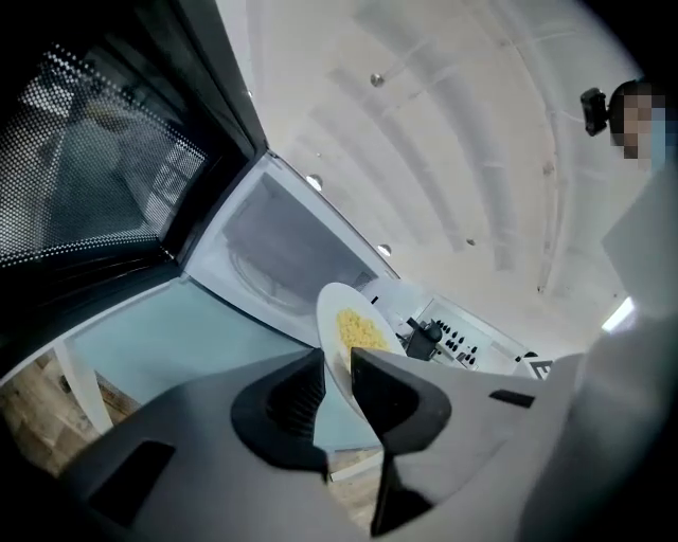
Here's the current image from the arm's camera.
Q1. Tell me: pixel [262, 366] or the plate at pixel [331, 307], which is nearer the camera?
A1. pixel [262, 366]

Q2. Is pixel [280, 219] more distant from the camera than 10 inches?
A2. yes

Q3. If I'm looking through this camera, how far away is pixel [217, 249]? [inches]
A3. 11.1 inches

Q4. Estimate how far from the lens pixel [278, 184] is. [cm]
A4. 21.6 centimeters

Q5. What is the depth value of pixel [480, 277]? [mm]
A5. 3739 millimeters

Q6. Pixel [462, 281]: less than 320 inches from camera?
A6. yes

